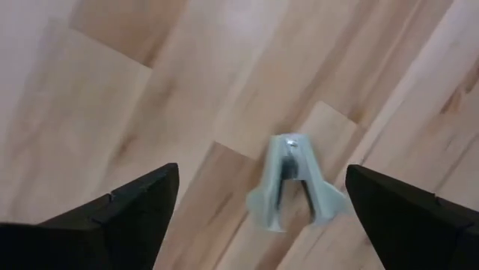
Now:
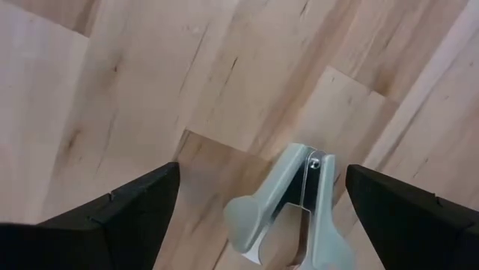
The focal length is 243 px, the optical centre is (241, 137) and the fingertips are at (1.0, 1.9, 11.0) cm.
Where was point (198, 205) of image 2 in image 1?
[216, 203]
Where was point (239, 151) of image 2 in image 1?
[251, 160]
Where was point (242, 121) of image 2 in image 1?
[256, 137]
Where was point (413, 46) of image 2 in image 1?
[376, 92]
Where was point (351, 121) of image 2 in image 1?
[333, 140]
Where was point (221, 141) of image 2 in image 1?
[240, 151]
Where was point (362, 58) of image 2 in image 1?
[343, 97]
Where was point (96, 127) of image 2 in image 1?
[146, 136]
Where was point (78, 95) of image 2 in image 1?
[137, 111]
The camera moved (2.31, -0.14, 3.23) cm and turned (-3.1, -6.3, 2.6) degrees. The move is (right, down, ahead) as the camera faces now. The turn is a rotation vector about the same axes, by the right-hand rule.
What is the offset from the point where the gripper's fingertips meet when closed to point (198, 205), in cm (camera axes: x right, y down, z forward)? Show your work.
Same point in image 1: (216, 203)
Lens distortion: small
Corrected for the turn = (216, 203) rotated by (3.1, 6.3, -2.6) degrees = (246, 189)
Disparity in x = 246 - 198 = 48 px
Pixels from centre = 246 - 241 = 5 px
Depth = (focal length · move right - pixels from centre · move ahead) / disparity = (243 · 2.31 - 5 · 3.23) / 48 = (561.33 - 16.15) / 48 = 545.18 / 48 = 11.4 cm
Right of the camera = (x - centre x) · depth / focal length = (198 - 241) · 11.4 / 243 = -2.0 cm
Down from the camera = (y - centre y) · depth / focal length = (205 - 137) · 11.4 / 243 = 3.2 cm
From the fingertips = (right, down, depth) - fingertips = (-2.0, 3.2, 11.4) - (1.0, 1.9, 11.0) = (-3.0, 1.3, 0.4) cm
Between the fingers? maybe
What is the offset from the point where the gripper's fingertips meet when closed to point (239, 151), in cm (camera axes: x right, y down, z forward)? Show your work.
Same point in image 1: (251, 160)
Lens distortion: small
Corrected for the turn = (251, 160) rotated by (3.1, 6.3, -2.6) degrees = (279, 146)
Disparity in x = 279 - 239 = 40 px
Pixels from centre = 279 - 241 = 38 px
Depth = (focal length · move right - pixels from centre · move ahead) / disparity = (243 · 2.31 - 38 · 3.23) / 40 = (561.33 - 122.74) / 40 = 438.59 / 40 = 11.0 cm
Right of the camera = (x - centre x) · depth / focal length = (239 - 241) · 11.0 / 243 = -0.1 cm
Down from the camera = (y - centre y) · depth / focal length = (151 - 137) · 11.0 / 243 = 0.6 cm
From the fingertips = (right, down, depth) - fingertips = (-0.1, 0.6, 11.0) - (1.0, 1.9, 11.0) = (-1.1, -1.3, 0.0) cm
Between the fingers? maybe
